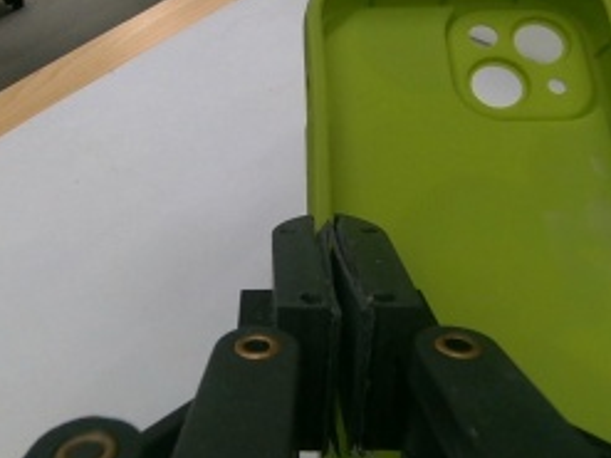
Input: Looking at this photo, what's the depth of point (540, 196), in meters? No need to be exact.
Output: The camera is 0.11 m from point (540, 196).
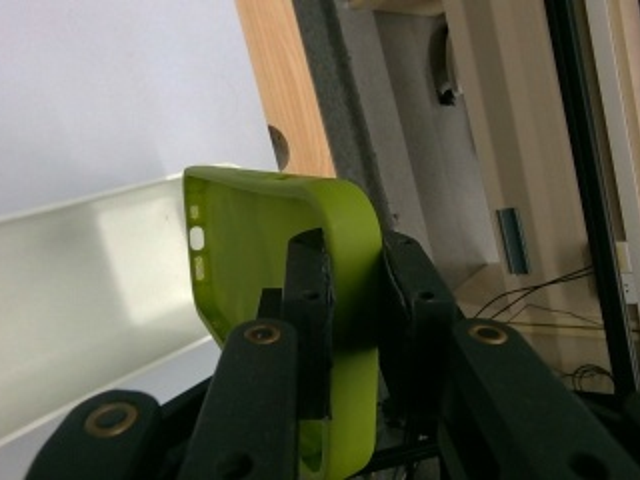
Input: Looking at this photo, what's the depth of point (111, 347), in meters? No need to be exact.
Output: The camera is 0.30 m from point (111, 347).
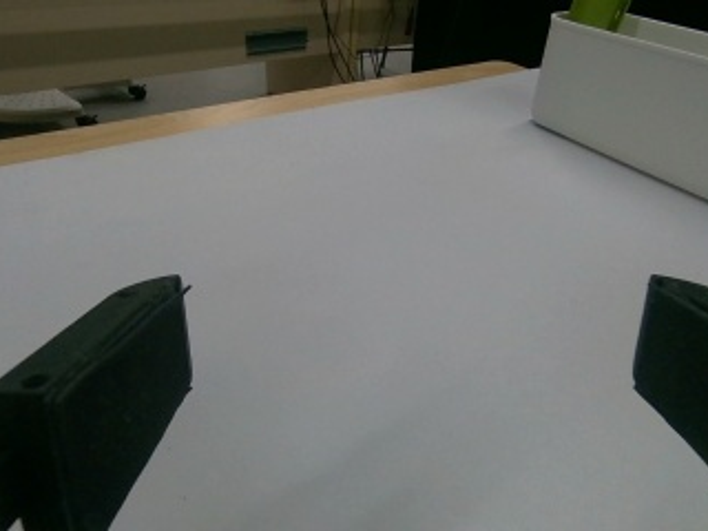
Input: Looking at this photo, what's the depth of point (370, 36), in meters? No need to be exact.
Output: The camera is 1.67 m from point (370, 36).
